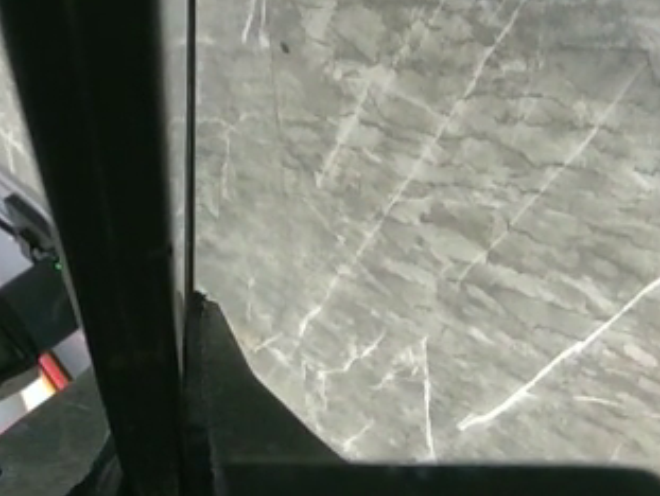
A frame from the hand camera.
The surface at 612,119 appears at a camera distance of 22 centimeters.
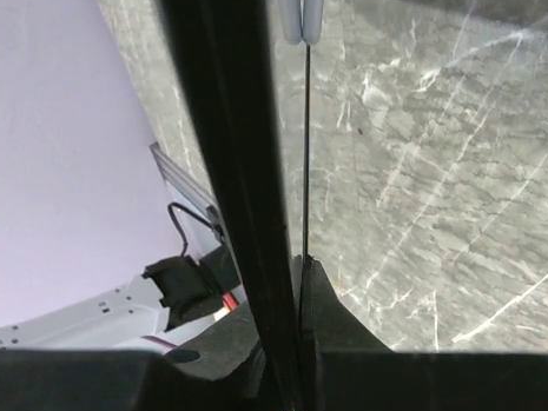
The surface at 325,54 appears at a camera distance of 29 centimeters.
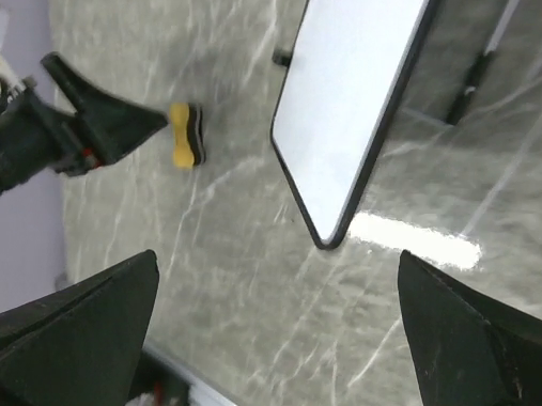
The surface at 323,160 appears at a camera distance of 24 centimeters.
